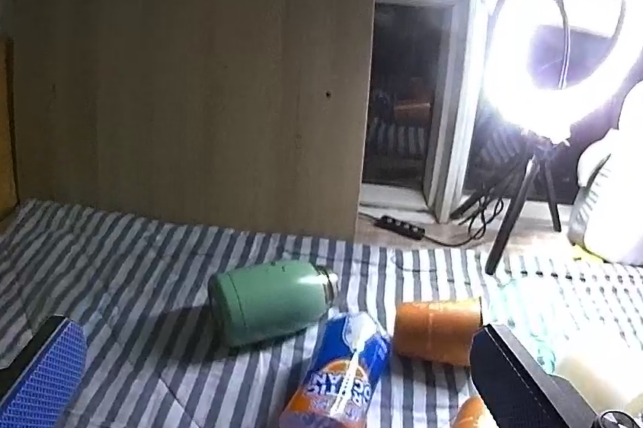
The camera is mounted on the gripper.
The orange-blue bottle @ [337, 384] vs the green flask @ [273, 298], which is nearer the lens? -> the orange-blue bottle
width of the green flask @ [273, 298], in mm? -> 80 mm
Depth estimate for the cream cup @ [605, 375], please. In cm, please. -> 32.3 cm
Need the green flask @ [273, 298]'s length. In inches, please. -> 5.1 in
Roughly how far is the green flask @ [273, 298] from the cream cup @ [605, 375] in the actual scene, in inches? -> 13.1 in
